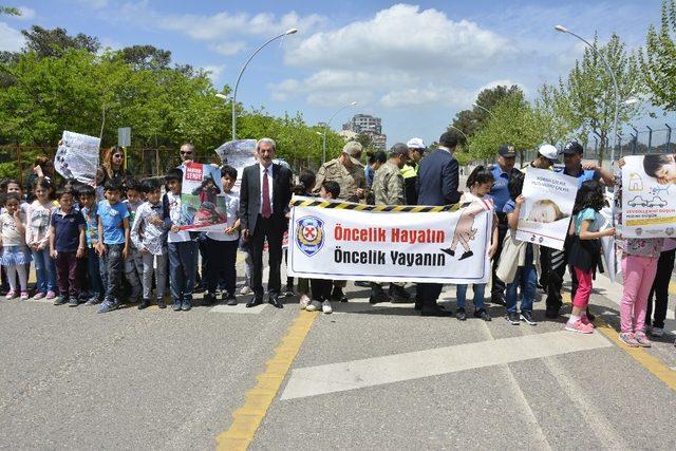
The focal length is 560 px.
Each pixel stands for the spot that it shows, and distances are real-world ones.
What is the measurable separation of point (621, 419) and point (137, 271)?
5651mm

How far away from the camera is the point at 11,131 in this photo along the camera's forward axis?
1912 cm

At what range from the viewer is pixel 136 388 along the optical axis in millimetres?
4406

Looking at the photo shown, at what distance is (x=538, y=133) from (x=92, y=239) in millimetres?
40814

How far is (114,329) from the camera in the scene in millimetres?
6047

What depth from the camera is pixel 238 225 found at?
23.9 feet

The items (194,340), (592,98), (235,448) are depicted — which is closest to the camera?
(235,448)

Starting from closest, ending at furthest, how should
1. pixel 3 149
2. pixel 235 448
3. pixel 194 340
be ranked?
pixel 235 448 < pixel 194 340 < pixel 3 149

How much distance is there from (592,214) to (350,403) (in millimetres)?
3425

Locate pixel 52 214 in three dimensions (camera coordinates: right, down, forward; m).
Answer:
(-3.65, -0.14, 7.20)

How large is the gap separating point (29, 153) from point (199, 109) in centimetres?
1397

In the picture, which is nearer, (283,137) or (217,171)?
(217,171)

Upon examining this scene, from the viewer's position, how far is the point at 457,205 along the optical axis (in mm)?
6496

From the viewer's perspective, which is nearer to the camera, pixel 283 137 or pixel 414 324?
pixel 414 324

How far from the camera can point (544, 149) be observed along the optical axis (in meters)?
7.02

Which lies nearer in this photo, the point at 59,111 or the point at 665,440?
the point at 665,440

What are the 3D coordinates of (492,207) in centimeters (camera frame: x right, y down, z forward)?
(177, -21, 643)

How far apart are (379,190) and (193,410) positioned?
4038 mm

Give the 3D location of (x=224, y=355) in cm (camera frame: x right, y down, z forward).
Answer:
(-105, 120, 518)

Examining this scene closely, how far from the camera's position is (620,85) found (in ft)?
104

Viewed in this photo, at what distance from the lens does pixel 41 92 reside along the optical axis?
2003 centimetres

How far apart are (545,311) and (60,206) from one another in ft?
20.5

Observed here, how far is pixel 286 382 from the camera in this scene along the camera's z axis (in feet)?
14.9
